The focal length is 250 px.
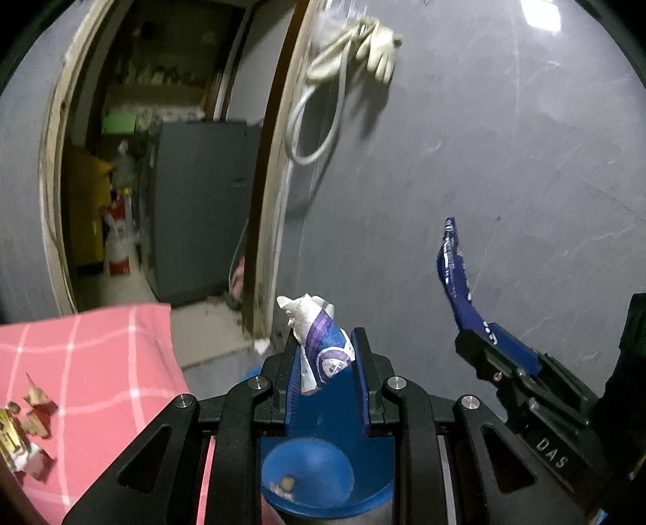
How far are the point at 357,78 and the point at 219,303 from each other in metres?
1.160

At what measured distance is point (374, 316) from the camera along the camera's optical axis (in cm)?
72.0

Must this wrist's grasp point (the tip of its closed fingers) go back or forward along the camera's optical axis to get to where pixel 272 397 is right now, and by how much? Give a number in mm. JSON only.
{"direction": "back", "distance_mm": 59}

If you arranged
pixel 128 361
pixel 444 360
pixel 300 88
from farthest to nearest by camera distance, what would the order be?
pixel 300 88 → pixel 444 360 → pixel 128 361

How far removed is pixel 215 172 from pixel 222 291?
60.0 centimetres

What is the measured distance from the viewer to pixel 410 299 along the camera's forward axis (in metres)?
0.626

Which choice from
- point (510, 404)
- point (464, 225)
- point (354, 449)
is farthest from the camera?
point (464, 225)

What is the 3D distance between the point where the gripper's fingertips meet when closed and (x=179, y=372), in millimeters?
212

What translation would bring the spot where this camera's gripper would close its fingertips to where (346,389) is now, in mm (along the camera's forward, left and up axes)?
(273, -38, -173)

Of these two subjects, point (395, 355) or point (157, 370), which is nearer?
point (157, 370)

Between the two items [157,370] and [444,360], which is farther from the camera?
[444,360]

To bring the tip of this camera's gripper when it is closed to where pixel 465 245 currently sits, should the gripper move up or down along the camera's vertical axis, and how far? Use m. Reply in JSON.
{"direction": "up", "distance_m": 0.095}

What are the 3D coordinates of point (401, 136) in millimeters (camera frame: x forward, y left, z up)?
(563, -202, 358)

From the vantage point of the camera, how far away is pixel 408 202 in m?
0.589

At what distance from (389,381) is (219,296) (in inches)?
50.15

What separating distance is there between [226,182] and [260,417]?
3.624 feet

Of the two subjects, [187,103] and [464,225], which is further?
[187,103]

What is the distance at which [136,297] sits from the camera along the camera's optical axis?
1039mm

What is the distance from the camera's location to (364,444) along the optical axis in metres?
0.411

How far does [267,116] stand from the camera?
72.4cm

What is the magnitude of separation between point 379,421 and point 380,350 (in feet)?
2.310

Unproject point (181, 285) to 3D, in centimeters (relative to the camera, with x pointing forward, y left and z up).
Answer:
(101.8, 66.7, -6.3)

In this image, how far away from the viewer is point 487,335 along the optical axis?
150 millimetres

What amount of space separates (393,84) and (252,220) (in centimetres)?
66.1

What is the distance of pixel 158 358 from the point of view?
223 millimetres

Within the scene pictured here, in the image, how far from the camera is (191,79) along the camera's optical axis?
3.949ft

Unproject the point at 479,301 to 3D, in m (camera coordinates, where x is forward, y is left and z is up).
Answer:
(0.491, -0.357, -0.068)
